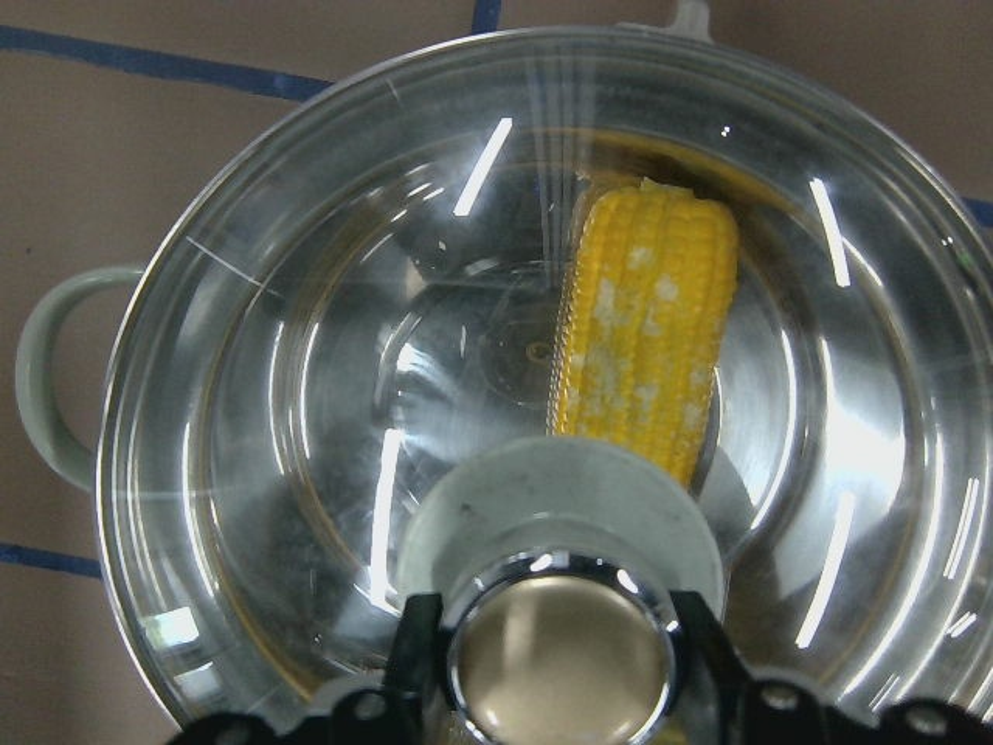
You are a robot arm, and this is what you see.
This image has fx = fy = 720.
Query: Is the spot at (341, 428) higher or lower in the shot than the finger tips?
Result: Higher.
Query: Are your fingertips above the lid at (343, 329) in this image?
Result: No.
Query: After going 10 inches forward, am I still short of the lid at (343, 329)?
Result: No.
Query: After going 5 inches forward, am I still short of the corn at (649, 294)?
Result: No.
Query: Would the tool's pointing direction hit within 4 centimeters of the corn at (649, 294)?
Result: No.
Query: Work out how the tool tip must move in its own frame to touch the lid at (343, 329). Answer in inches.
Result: 2.8 inches to the left, then 2.5 inches up, then 4.5 inches forward.
